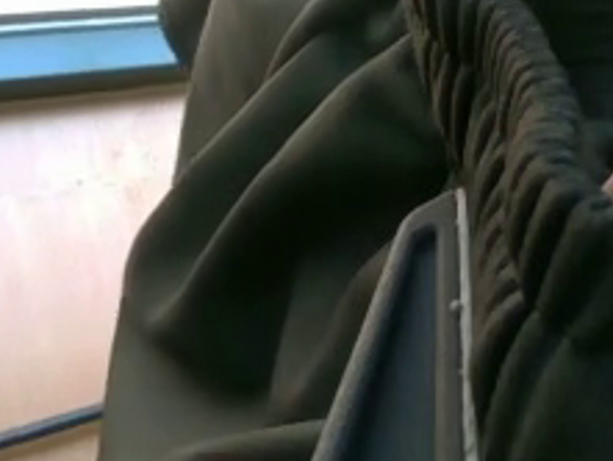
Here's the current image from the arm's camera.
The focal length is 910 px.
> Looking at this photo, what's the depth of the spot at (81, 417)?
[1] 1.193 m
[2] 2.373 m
[1]
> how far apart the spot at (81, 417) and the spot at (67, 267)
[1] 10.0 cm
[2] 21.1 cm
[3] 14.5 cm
[2]
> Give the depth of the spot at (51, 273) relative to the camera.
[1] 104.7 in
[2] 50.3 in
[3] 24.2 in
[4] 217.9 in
[2]
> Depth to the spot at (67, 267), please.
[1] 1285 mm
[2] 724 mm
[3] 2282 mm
[1]
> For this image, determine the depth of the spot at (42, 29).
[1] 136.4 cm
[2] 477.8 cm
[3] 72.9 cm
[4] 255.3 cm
[1]
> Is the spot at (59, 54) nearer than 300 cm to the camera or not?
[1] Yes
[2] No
[1]
